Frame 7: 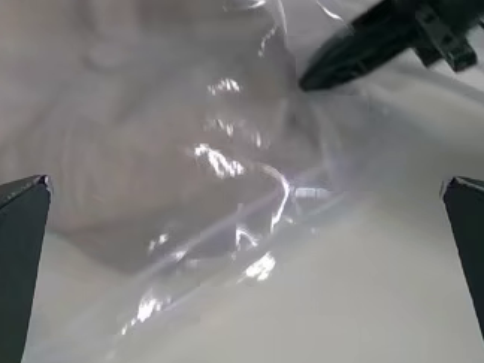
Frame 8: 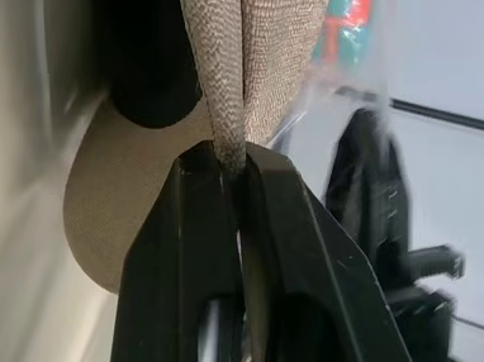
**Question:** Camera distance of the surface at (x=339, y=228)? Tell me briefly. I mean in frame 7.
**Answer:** I'd say 32cm.

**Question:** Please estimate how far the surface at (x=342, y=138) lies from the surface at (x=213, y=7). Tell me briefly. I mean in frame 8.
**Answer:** My estimate is 14cm.

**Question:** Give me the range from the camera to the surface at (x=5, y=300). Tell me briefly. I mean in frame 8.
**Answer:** Around 19cm.

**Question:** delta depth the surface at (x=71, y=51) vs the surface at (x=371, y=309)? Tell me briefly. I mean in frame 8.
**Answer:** 11cm.

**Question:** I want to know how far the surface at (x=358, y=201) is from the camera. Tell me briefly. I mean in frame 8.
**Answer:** I'd estimate 21cm.

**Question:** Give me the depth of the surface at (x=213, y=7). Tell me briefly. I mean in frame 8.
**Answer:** I'd say 7cm.

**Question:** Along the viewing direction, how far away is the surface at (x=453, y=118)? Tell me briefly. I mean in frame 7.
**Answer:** 37cm.

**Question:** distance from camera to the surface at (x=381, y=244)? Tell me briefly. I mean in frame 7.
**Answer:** 31cm, roughly.

